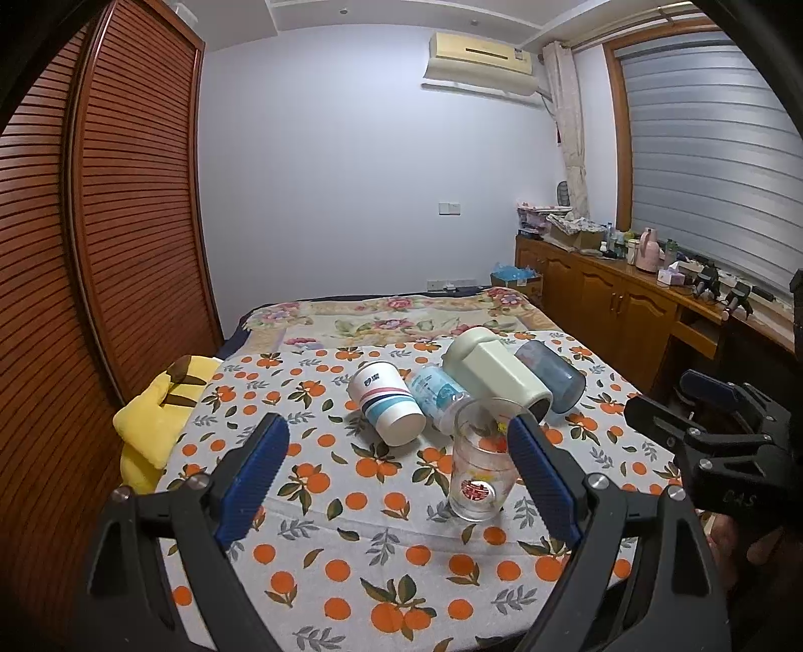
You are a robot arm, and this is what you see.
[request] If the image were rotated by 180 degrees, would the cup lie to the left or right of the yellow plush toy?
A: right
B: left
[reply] B
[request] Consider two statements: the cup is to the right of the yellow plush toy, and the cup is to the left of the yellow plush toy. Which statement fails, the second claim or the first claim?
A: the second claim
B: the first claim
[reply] A
